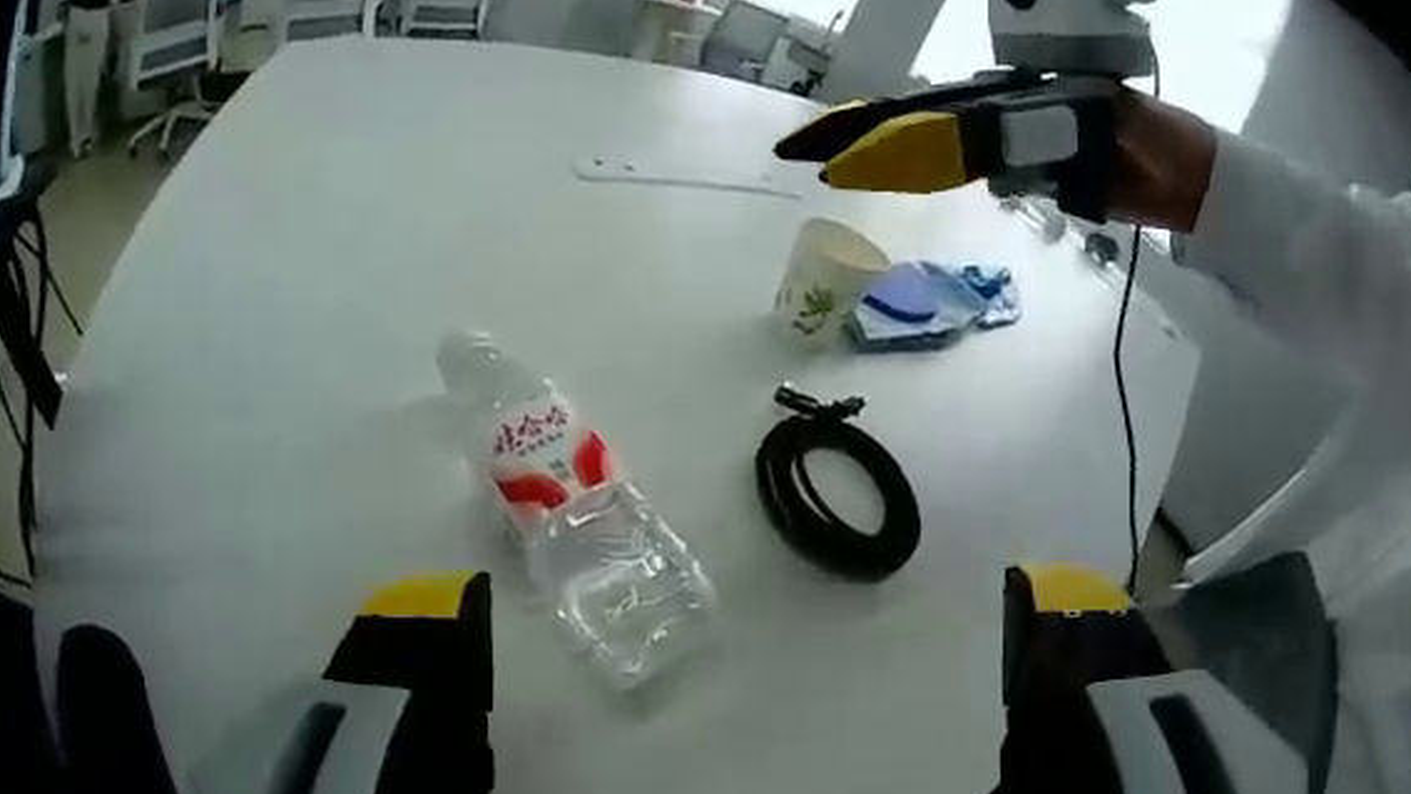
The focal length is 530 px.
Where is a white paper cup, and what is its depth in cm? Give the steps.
Pixel: (834, 265)
Opposite edges: (789, 258), (855, 307)
Size in pixels = sqrt((855 - 789)^2 + (307 - 258)^2) = 82 px
True size ≈ 5.9 cm
Depth = focal length * true size / size in pixels = 530 * 5.9 / 82 = 38.1 cm
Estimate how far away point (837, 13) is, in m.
2.993
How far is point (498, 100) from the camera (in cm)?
56.9
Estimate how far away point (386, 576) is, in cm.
16.3
